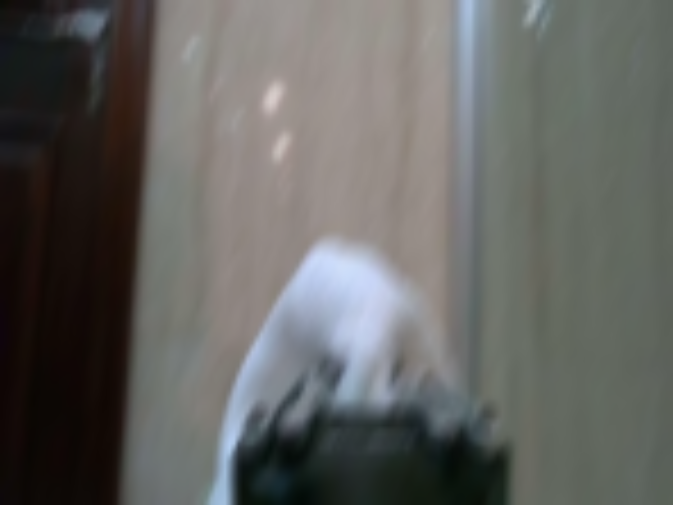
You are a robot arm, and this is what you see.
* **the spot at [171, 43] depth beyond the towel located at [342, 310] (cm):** 36.1
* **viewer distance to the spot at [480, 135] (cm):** 57.5
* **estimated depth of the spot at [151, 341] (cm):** 51.7
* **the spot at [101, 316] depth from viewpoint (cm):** 49.5
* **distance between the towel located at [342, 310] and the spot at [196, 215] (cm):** 42.5
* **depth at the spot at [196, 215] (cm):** 53.9
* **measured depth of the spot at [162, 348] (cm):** 51.9
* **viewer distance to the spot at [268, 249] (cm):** 55.2
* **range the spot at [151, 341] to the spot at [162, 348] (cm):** 1.8
